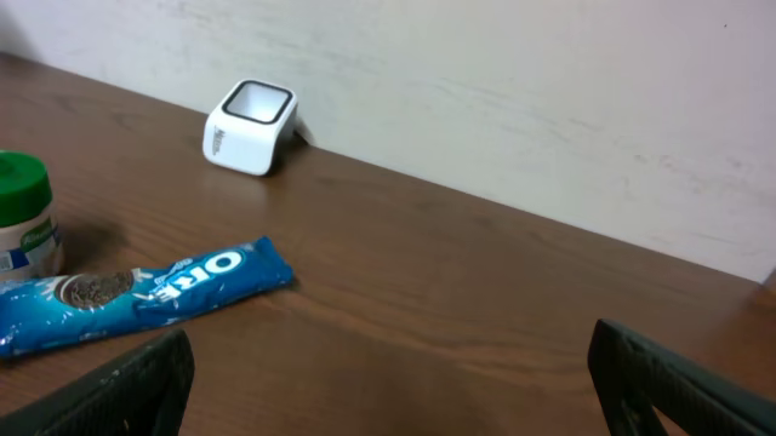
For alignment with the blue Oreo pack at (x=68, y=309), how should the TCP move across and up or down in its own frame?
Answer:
Left by 199mm, down by 84mm
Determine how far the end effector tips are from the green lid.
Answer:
275mm
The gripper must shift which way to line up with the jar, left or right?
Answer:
Left
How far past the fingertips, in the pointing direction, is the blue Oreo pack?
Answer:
125mm
